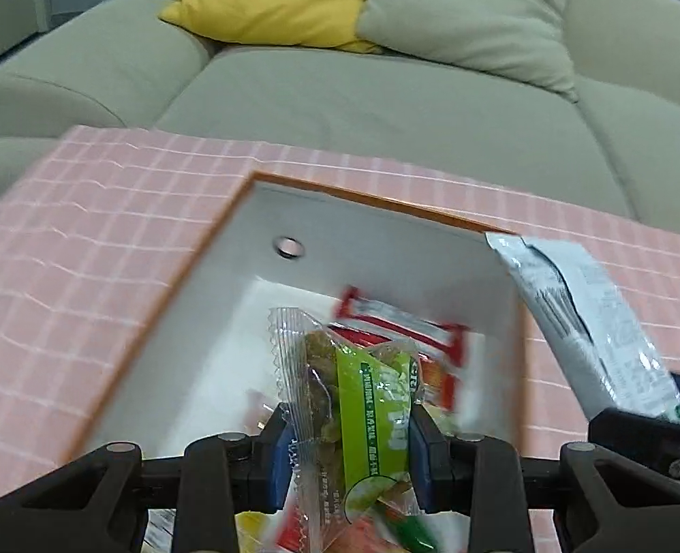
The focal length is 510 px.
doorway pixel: Not visible.
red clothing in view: 0.
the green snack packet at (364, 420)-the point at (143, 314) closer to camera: The green snack packet at (364, 420).
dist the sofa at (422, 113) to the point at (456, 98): 9.5 cm.
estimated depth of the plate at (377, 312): Plate not found.
